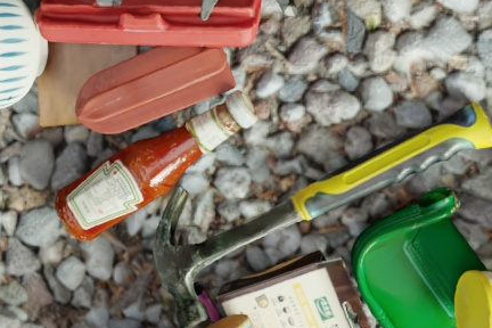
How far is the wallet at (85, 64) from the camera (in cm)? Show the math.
Edge pixels: (47, 54), (136, 54)
True span across the line of sight ≈ 8.4 cm
Span in the image = 136 - 47 = 89 px
Focal length ≈ 1050 px
Depth = focal length × true span / span in the image = 1050 × 8.4 / 89 = 99.1 cm
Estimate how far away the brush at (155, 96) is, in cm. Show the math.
Edge pixels: (74, 113), (227, 54)
True span across the line of sight ≈ 14.7 cm
Span in the image = √((227 - 74)² + (113 - 54)²) = 164 px
Depth = focal length × true span / span in the image = 1050 × 14.7 / 164 = 94.1 cm
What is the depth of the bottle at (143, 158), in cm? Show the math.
Edge pixels: (63, 223), (253, 105)
True span across the line of sight ≈ 20.6 cm
Span in the image = √((253 - 63)² + (223 - 105)²) = 224 px
Depth = focal length × true span / span in the image = 1050 × 20.6 / 224 = 96.6 cm
